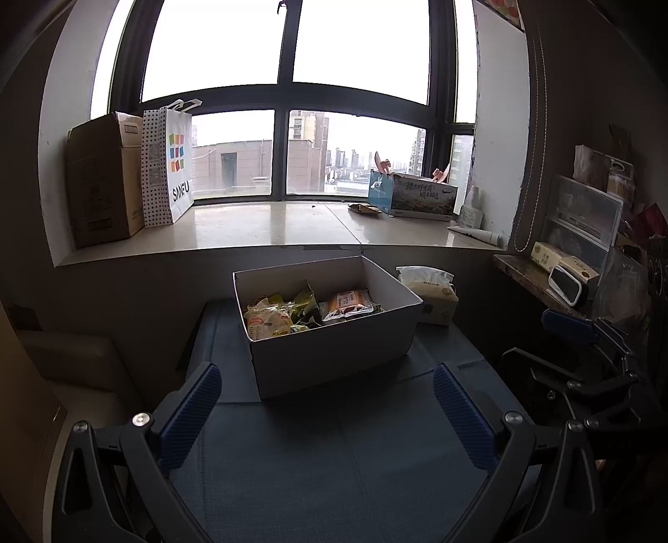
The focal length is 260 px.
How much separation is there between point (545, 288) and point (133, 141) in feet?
4.26

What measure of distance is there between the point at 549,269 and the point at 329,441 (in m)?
0.83

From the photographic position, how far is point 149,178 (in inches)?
24.31

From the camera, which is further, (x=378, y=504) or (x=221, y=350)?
(x=221, y=350)

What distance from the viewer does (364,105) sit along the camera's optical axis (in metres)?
0.90

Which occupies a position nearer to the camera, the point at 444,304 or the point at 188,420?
the point at 188,420

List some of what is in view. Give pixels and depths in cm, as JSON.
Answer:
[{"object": "dark blue tablecloth", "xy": [334, 460], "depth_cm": 28.6}, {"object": "white open box", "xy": [334, 355], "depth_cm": 38.2}, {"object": "side shelf", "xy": [539, 276], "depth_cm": 60.2}]

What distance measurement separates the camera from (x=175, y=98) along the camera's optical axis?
710mm

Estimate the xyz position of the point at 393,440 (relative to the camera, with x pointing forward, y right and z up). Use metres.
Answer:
(0.315, 0.092, -0.216)

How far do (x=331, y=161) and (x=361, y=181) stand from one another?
17.3 centimetres

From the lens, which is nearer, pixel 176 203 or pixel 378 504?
pixel 378 504

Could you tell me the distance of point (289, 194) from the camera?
3.508 ft

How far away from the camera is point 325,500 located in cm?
23.3

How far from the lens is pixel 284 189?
104.7 cm

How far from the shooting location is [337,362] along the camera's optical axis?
396 millimetres

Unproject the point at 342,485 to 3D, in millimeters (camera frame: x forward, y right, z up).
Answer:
(253, 16, -245)

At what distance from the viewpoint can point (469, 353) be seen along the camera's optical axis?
18.89 inches

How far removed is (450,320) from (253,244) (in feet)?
1.62
